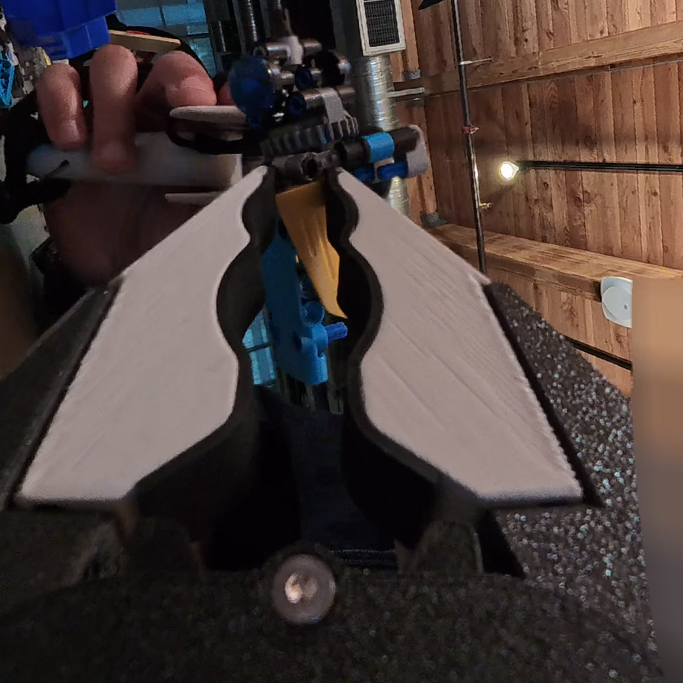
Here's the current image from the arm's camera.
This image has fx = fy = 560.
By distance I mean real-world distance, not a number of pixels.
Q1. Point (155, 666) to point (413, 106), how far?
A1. 193.6 inches

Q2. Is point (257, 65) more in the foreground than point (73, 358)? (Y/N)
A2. N

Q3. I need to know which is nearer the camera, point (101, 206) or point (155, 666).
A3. point (155, 666)

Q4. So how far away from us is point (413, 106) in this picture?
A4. 176.5 inches

